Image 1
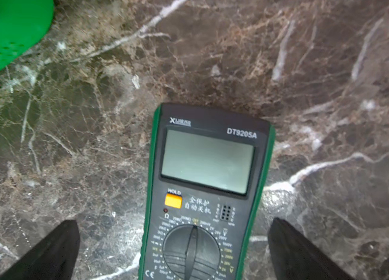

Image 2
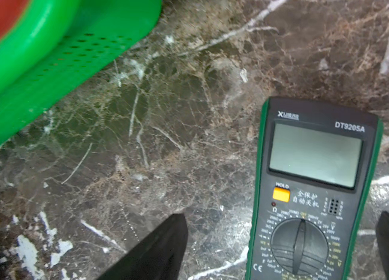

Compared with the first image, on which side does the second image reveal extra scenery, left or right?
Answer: left
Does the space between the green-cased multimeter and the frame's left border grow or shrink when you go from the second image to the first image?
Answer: shrink
